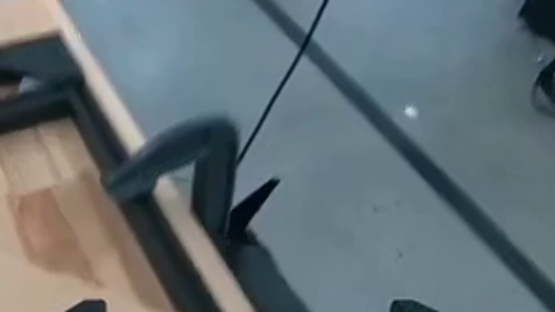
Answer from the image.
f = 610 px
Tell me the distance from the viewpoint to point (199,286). 35.0 cm
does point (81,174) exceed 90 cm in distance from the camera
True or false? false
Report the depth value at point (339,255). 143.0 cm
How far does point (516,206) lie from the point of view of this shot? 163.3 cm
